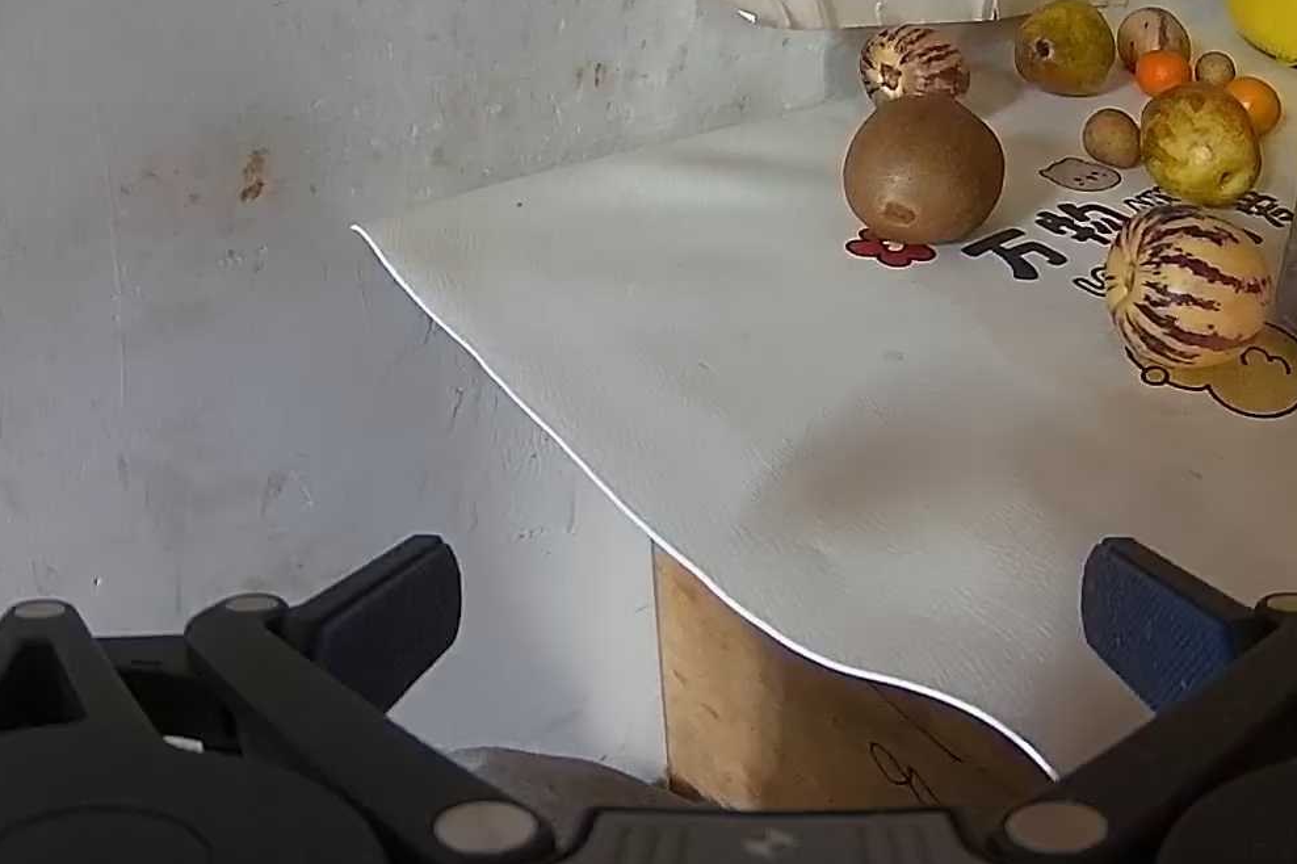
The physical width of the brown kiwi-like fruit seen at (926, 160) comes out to 6.0 centimeters.
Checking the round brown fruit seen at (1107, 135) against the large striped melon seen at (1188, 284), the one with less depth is the large striped melon.
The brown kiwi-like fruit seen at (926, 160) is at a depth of 33.6 centimeters.
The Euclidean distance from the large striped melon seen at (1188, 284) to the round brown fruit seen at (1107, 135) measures 18.9 centimeters.
